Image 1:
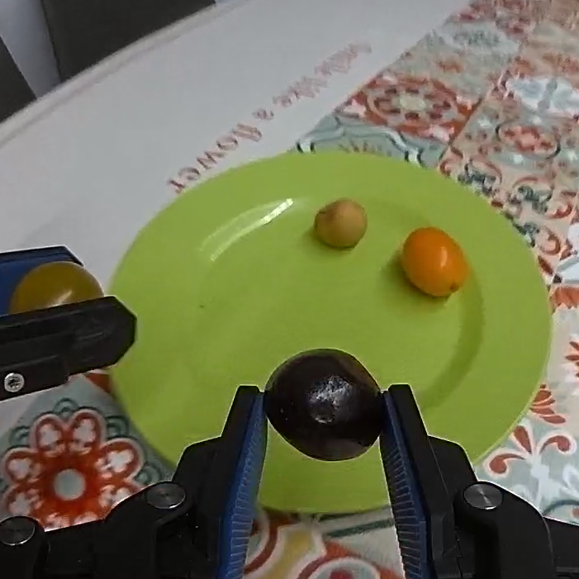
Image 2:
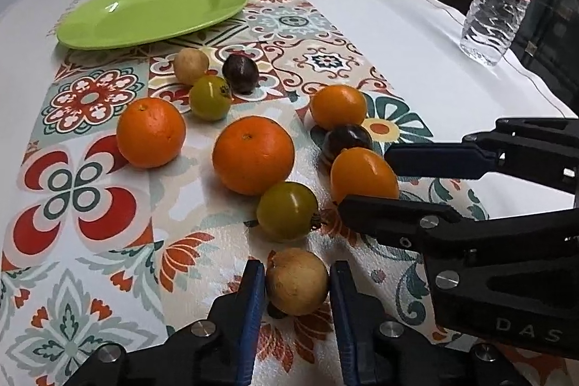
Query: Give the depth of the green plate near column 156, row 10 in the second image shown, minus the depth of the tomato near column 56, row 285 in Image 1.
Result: 0.168 m
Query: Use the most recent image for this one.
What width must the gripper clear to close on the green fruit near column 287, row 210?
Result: About 0.028 m
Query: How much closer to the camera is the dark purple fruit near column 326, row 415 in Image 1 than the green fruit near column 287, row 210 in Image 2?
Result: 0.028 m
